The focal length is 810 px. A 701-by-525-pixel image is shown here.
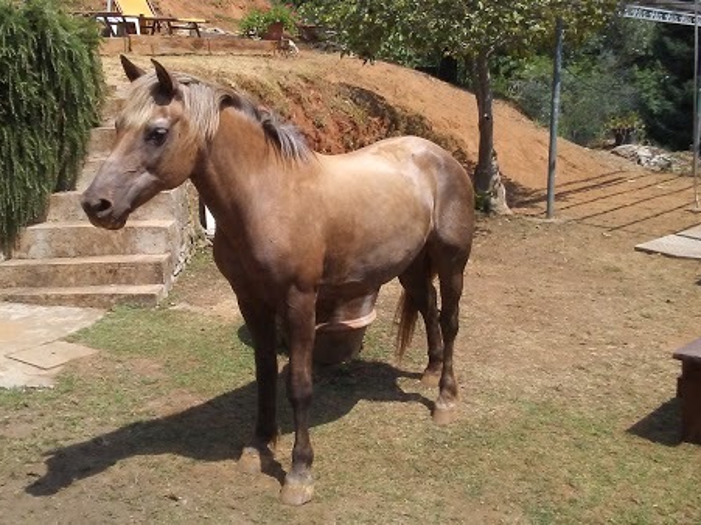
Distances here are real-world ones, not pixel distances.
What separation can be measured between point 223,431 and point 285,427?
332 millimetres

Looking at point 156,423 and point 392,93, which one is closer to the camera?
point 156,423

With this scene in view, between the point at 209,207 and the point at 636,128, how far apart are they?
16.3m

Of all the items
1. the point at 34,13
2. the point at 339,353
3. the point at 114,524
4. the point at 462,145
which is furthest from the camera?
the point at 462,145

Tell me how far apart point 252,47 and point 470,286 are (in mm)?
8350

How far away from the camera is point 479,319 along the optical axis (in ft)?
20.5

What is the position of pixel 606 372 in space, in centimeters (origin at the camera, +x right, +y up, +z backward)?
(162, -69, -520)

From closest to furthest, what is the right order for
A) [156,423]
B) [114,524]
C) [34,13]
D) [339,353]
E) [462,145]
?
[114,524] → [156,423] → [339,353] → [34,13] → [462,145]

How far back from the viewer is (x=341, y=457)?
394cm

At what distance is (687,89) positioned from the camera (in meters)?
18.0

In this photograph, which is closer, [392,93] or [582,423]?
[582,423]

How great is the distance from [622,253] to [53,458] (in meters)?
6.54

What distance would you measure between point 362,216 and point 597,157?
13.0 metres

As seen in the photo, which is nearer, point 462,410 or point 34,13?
point 462,410

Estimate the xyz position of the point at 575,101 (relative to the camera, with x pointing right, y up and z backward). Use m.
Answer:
(4.84, 3.46, -17.63)

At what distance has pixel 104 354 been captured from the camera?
204 inches

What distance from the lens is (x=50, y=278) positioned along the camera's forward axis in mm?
6304

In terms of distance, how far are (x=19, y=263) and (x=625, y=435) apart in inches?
184

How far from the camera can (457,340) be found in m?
5.74

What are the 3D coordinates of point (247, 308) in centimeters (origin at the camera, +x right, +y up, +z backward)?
(-47, -21, -366)

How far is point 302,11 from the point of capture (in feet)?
37.4

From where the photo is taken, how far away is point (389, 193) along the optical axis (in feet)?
12.8

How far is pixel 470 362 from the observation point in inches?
208
